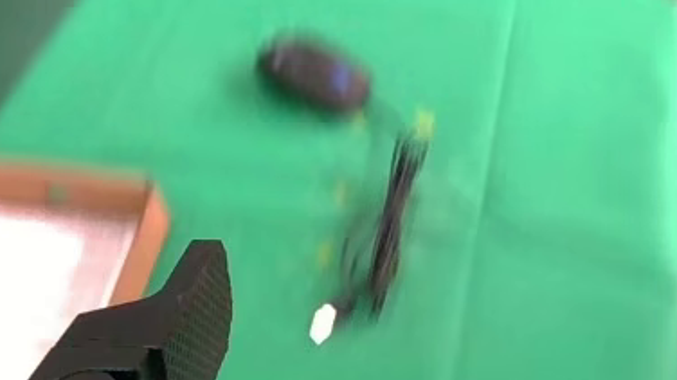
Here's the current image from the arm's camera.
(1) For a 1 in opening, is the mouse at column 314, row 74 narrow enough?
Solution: no
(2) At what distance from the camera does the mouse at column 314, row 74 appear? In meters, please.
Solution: ~0.663 m
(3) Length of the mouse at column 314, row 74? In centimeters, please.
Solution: ~10.2 cm
